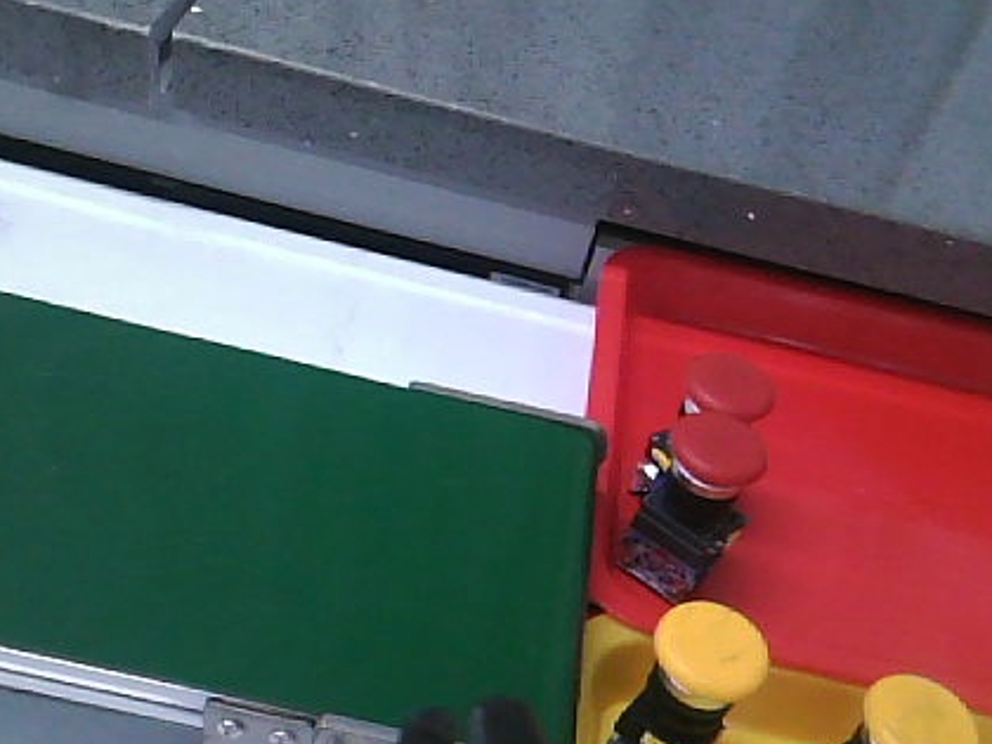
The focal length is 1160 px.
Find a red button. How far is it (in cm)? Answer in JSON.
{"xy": [728, 383], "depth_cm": 46.6}
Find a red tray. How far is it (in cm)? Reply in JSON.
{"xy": [983, 508], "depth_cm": 55.6}
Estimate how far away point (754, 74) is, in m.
0.627
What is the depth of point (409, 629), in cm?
36.8
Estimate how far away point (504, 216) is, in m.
0.595
